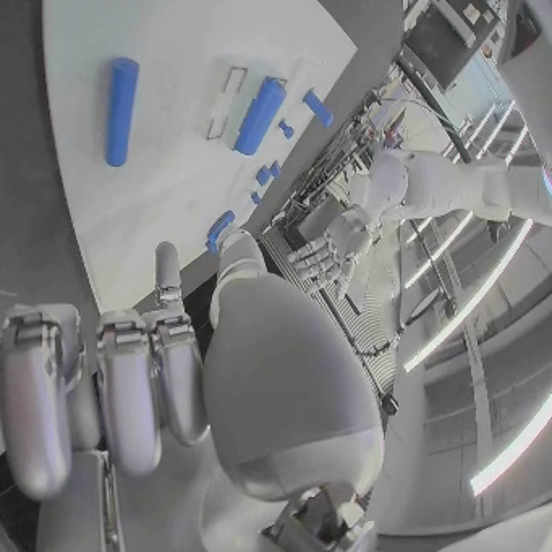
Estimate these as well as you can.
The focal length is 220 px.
<question>Which object has the greater depth, the spot at pixel <165, 89> or the spot at pixel <288, 199>?</question>
<answer>The more distant is the spot at pixel <288, 199>.</answer>
<question>Which is nearest the camera out of the spot at pixel <282, 49> and the spot at pixel <174, 62>?</question>
<answer>The spot at pixel <174, 62> is nearer the lens.</answer>
<question>Looking at this photo, what's the depth of the spot at pixel <343, 311>? [m]</question>
<answer>I'd say 1.208 m.</answer>
